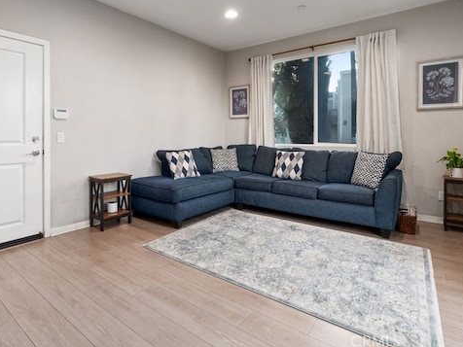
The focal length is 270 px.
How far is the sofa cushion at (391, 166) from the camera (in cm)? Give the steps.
Edge pixels: (390, 152), (384, 177)
Actual span: about 30.6 cm
Span in pixels = sqrt((390 - 384)^2 + (177 - 152)^2) = 26 px
Depth = focal length * actual span / span in pixels = 270 * 30.6 / 26 = 317.8 cm
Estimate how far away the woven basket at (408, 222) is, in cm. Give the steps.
Edge pixels: (407, 206), (407, 234)
Actual span: about 31.1 cm
Span in pixels = 234 - 206 = 28 px
Depth = focal length * actual span / span in pixels = 270 * 31.1 / 28 = 299.9 cm
